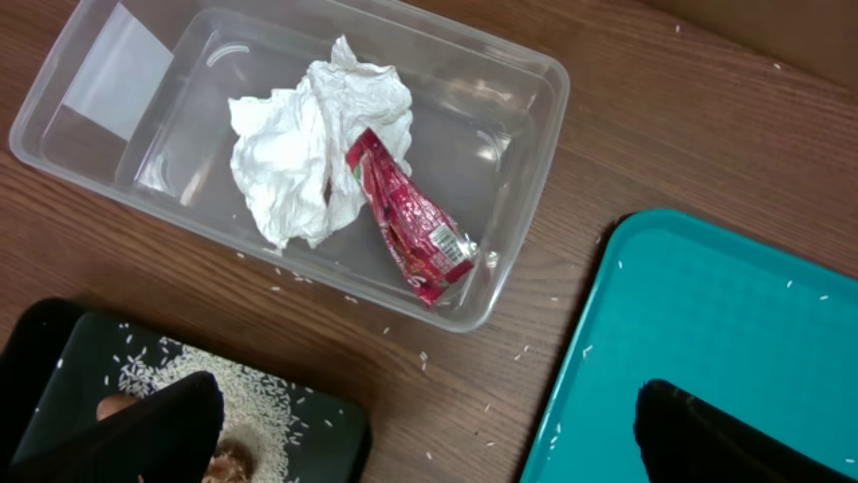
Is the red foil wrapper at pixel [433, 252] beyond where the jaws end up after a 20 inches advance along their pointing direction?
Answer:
no
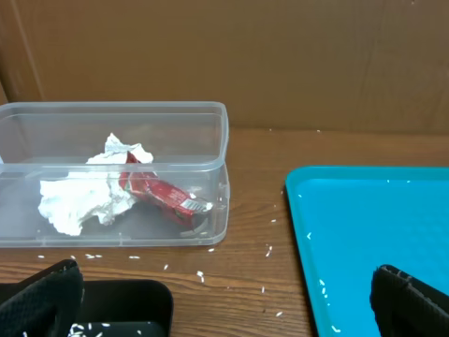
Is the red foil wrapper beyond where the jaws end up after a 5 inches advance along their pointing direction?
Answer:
yes
